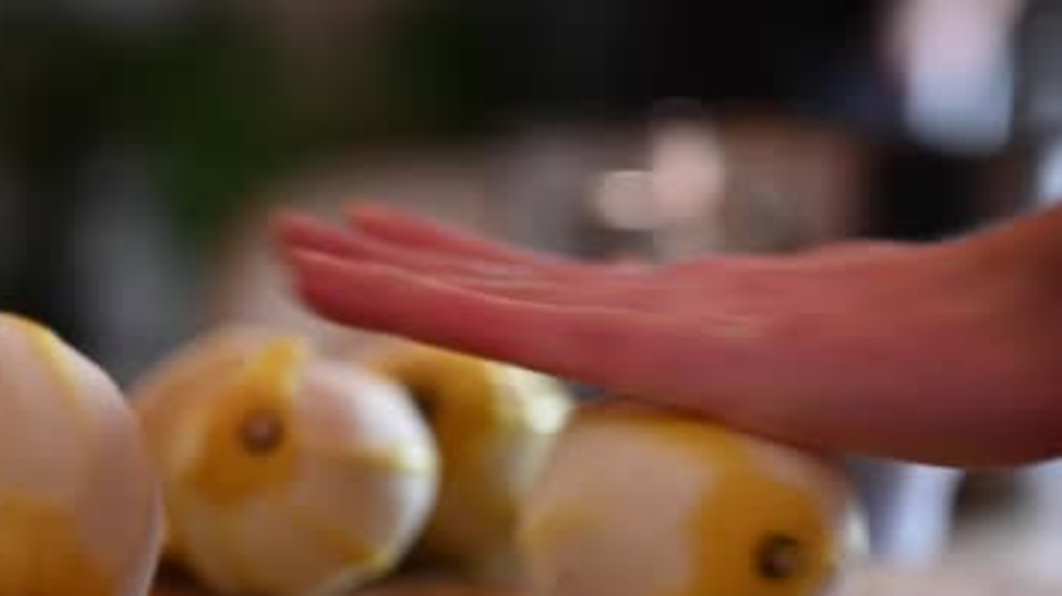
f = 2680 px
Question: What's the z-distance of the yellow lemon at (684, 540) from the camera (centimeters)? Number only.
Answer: 56.9

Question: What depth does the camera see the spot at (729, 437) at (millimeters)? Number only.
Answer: 576

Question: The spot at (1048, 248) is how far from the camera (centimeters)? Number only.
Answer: 58.2

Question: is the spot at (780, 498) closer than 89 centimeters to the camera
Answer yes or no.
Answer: Yes

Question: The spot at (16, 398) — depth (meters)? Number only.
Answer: 0.529

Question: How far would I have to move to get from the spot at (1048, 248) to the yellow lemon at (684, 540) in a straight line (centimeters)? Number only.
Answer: 10.2

